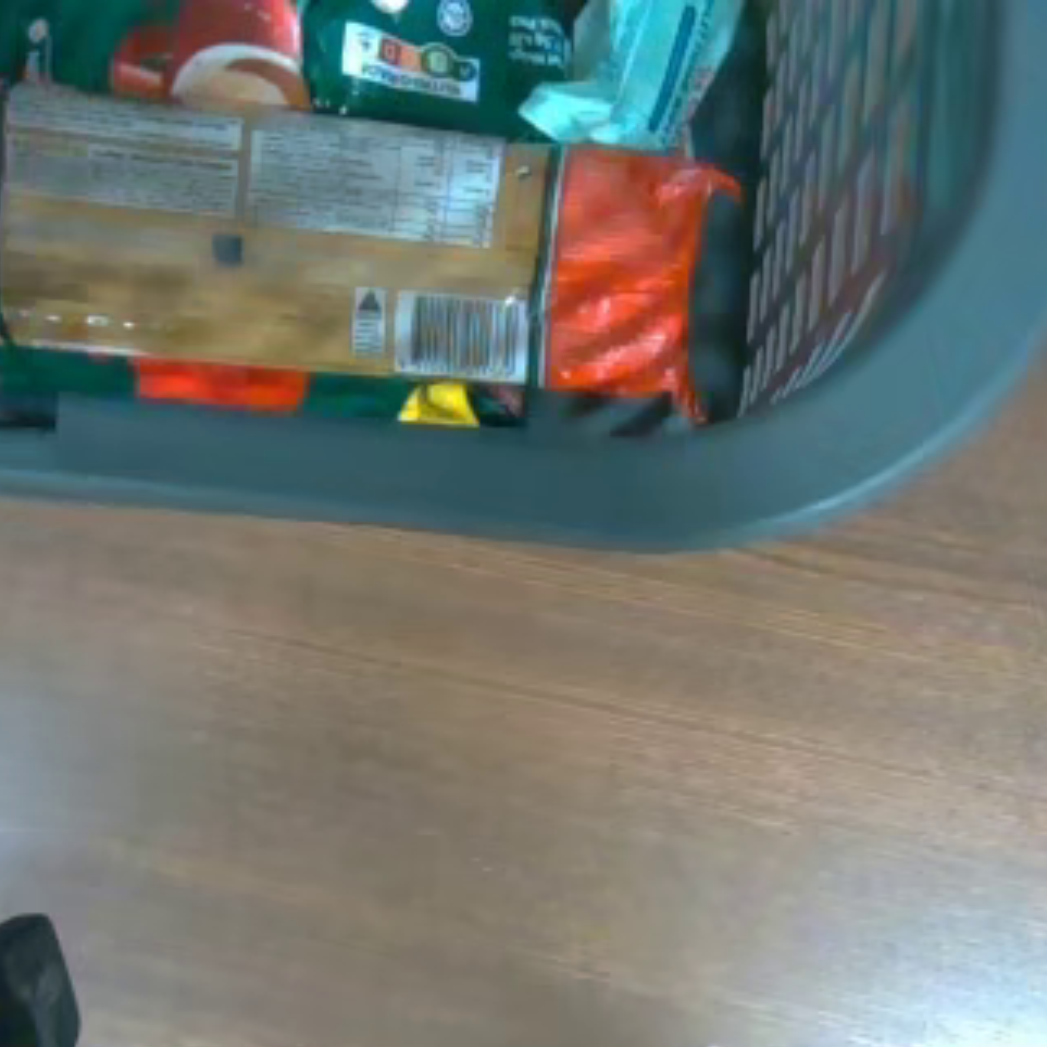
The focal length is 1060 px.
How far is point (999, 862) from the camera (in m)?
0.42
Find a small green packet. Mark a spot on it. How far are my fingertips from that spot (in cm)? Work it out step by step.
Where the fingertips would meet: at (598, 972), depth ~ 9.5 cm
Small green packet: at (425, 63), depth ~ 35.9 cm
Forward = object depth - fingertip depth = 35.9 - 9.5 = 26.4 cm
Right of the fingertips ~ -5.9 cm
Down from the fingertips ~ -21.2 cm
Total distance = sqrt(forward**2 + right**2 + down**2) = sqrt(26.4**2 + (-5.9)**2 + (-21.2)**2) = 34.4 cm
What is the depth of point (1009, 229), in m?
0.16
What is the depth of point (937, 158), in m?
0.17
